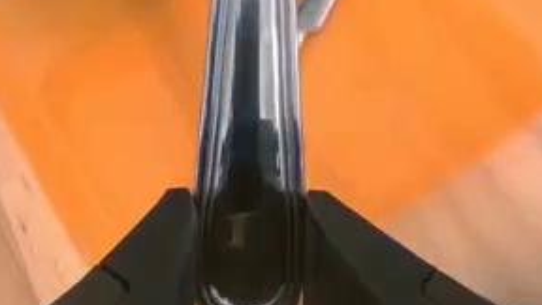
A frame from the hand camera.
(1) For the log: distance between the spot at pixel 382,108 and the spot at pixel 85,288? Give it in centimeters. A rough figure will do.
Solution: It comes to 27 centimeters.
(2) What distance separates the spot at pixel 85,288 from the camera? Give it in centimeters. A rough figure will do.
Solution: The camera is 7 centimeters from the spot at pixel 85,288.
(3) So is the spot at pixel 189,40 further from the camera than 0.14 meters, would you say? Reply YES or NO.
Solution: YES
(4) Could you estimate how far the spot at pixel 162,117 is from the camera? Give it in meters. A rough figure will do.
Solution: That's 0.33 meters.
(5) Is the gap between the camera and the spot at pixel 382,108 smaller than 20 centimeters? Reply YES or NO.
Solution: NO
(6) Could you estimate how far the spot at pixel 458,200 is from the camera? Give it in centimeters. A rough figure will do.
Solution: It's about 31 centimeters away.
